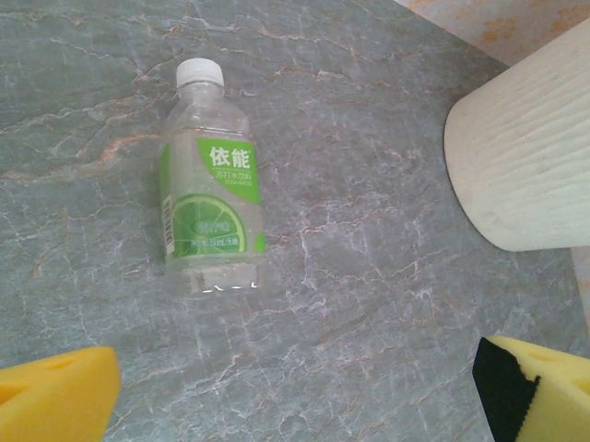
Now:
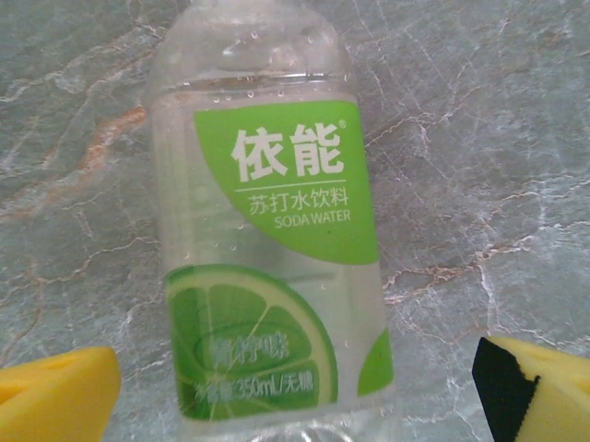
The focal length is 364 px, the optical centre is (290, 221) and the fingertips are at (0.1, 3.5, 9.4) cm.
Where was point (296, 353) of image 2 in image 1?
[231, 230]
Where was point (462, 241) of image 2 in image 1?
[293, 224]
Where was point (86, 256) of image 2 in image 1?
[97, 207]
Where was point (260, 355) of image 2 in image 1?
[218, 230]
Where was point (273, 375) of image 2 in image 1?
[223, 238]
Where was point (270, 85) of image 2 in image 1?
[224, 133]
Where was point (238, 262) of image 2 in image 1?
[211, 194]
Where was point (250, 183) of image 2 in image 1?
[216, 166]
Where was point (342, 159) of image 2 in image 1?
[249, 163]
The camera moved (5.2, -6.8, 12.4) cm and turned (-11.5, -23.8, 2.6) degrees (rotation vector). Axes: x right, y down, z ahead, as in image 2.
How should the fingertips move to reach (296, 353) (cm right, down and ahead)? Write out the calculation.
Same point in image 1: (231, 230)
Lens distortion: small
Corrected for the turn = (231, 230) rotated by (11.5, 23.8, -2.6) degrees = (384, 154)
Parallax in y = 154 − 353 = -199 px
Pixels from centre = 154 − 221 = -67 px
Depth = (focal length × move down − pixels from centre × move ahead) ÷ parallax = (364 × (-6.8) − (-67) × 12.4) ÷ (-199) = (-2475.2 − (-830.8)) ÷ (-199) = -1644.4 ÷ (-199) = 8.3 cm
Right of the camera = (x − centre x) × depth ÷ focal length = (296 − 290) × 8.3 ÷ 364 = 0.1 cm
Down from the camera = (y − centre y) × depth ÷ focal length = (353 − 221) × 8.3 ÷ 364 = 3.0 cm
Offset = (right, down, depth) − fingertips = (0.1, 3.0, 8.3) − (0.1, 3.5, 9.4) = (0.0, -0.5, -1.1) cm
Would the fingertips close on that exact spot? yes
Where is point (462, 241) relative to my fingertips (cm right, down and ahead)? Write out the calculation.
Same point in image 1: (293, 224)
Lens distortion: small
Corrected for the turn = (293, 224) rotated by (11.5, 23.8, -2.6) degrees = (455, 142)
Parallax in y = 142 − 241 = -99 px
Pixels from centre = 142 − 221 = -79 px
Depth = (focal length × move down − pixels from centre × move ahead) ÷ parallax = (364 × (-6.8) − (-79) × 12.4) ÷ (-99) = (-2475.2 − (-979.6)) ÷ (-99) = -1495.6 ÷ (-99) = 15.1 cm
Right of the camera = (x − centre x) × depth ÷ focal length = (462 − 290) × 15.1 ÷ 364 = 7.1 cm
Down from the camera = (y − centre y) × depth ÷ focal length = (241 − 221) × 15.1 ÷ 364 = 0.8 cm
Offset = (right, down, depth) − fingertips = (7.1, 0.8, 15.1) − (0.1, 3.5, 9.4) = (7.0, -2.7, 5.7) cm
Would the fingertips close on that exact spot? no
